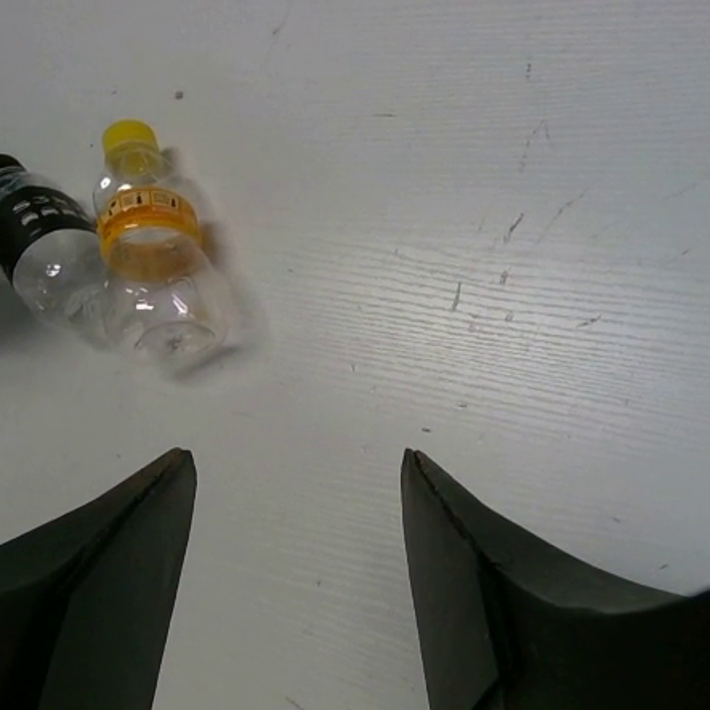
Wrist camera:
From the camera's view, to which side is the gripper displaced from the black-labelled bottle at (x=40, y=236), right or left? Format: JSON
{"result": "right"}

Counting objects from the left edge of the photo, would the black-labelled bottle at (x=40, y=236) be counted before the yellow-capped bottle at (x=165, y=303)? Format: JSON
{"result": "yes"}

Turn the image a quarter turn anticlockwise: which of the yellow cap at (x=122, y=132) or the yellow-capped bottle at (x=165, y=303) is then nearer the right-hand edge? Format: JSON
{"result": "the yellow-capped bottle"}

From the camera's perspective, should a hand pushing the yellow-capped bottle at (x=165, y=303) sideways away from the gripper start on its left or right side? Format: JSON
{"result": "right"}

